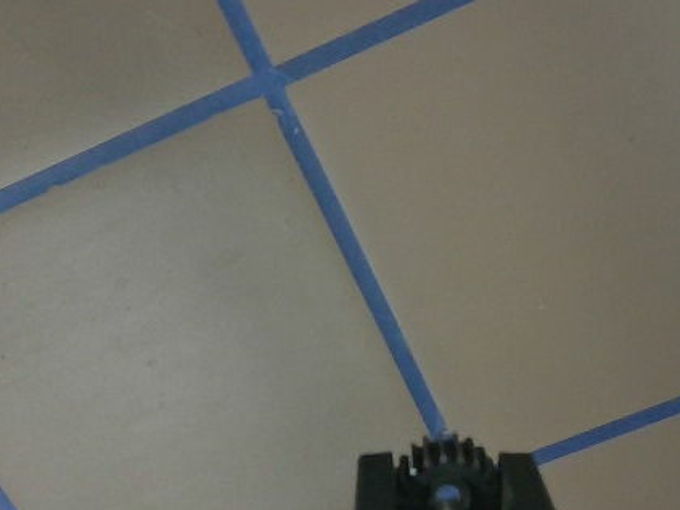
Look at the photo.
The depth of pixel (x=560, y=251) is 36 centimetres.
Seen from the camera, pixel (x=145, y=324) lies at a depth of 38 centimetres.
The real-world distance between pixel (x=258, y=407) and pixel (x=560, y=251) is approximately 18 centimetres.
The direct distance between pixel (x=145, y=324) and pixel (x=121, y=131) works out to 10 centimetres.
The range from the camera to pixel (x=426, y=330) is 38 centimetres.
